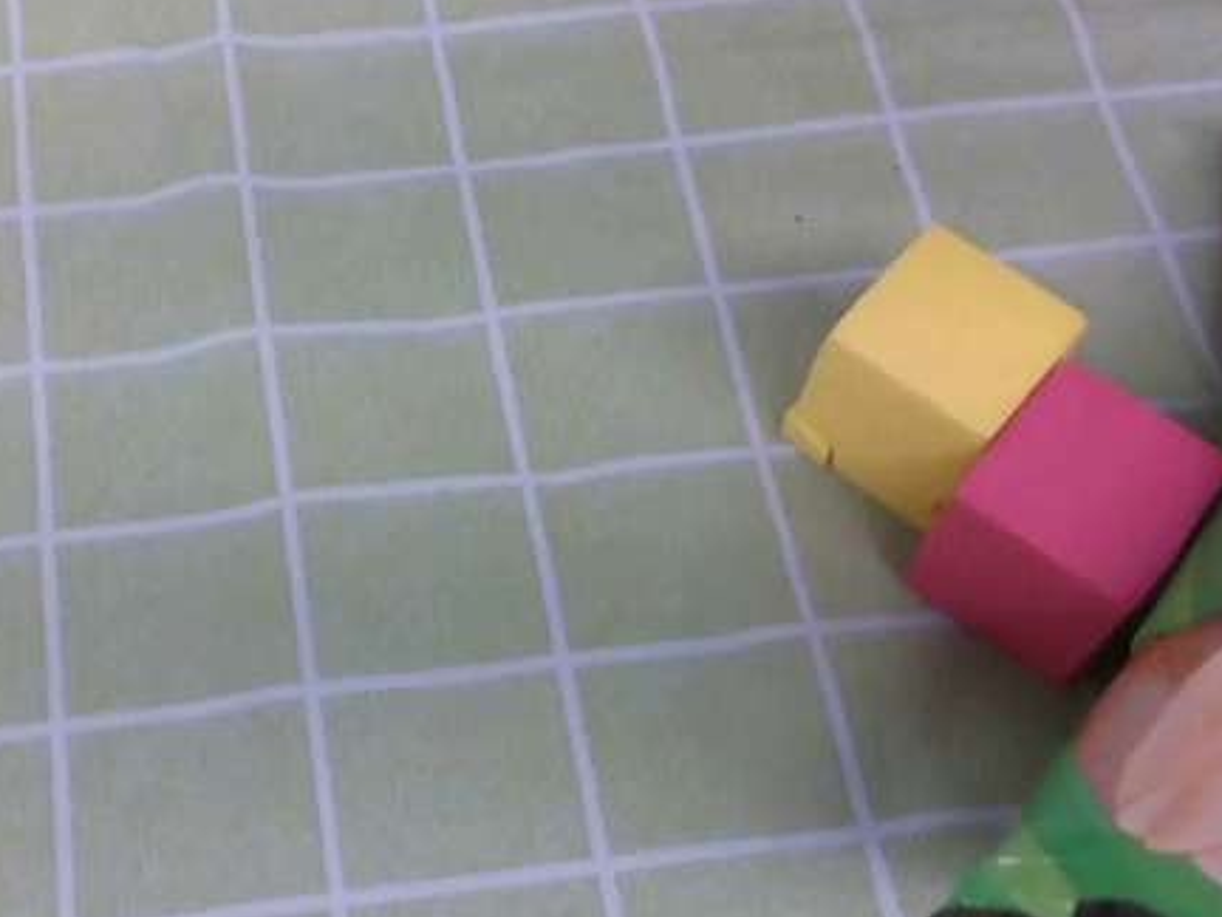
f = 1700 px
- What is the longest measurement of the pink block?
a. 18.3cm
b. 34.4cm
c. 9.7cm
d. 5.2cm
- d
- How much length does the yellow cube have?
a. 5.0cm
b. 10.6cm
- a
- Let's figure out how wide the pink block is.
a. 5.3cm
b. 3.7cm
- b
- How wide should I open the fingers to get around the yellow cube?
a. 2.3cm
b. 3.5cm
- b
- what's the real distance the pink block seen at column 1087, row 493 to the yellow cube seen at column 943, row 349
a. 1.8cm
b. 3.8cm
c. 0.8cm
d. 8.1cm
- b
